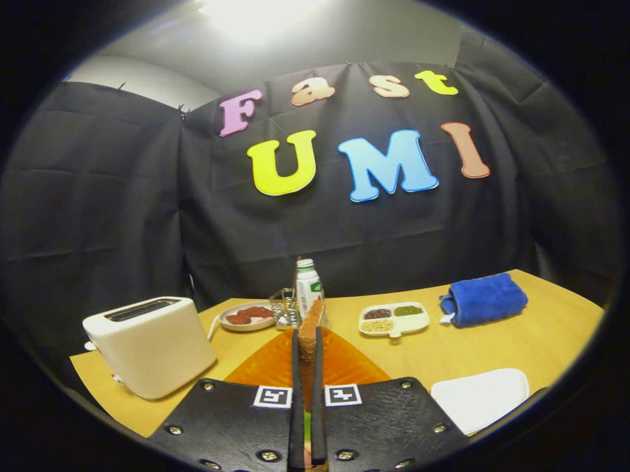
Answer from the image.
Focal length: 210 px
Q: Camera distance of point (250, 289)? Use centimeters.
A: 90.7 cm
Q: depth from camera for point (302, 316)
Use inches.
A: 18.2 in
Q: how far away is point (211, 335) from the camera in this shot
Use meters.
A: 0.456 m
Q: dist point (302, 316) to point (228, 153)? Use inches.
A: 37.3 in
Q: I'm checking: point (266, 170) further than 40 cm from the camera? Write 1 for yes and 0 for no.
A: 1
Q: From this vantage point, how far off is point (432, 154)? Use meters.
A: 0.705 m
